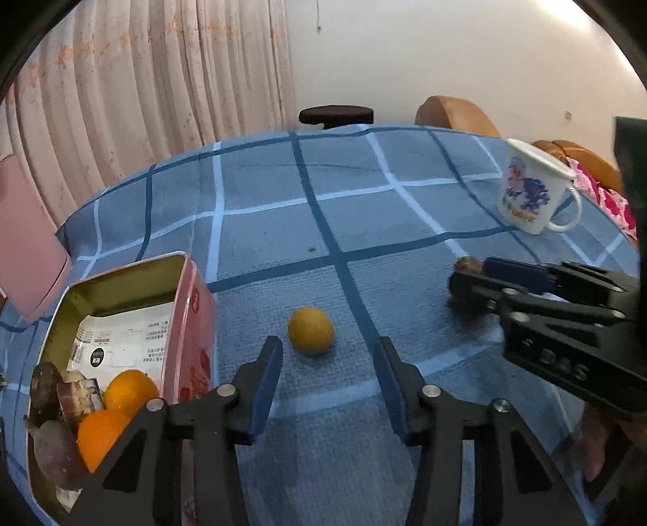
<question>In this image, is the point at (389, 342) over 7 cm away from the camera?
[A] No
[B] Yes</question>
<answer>[B] Yes</answer>
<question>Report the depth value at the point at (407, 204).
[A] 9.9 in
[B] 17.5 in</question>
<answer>[A] 9.9 in</answer>
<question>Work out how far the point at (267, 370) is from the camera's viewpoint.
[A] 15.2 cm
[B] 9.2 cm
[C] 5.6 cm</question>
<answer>[B] 9.2 cm</answer>
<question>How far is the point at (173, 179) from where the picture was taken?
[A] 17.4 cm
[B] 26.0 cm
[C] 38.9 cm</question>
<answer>[B] 26.0 cm</answer>
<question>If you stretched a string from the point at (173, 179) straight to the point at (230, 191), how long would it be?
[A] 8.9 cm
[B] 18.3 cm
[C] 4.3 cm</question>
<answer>[A] 8.9 cm</answer>
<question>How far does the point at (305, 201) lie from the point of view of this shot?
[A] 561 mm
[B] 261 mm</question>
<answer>[B] 261 mm</answer>
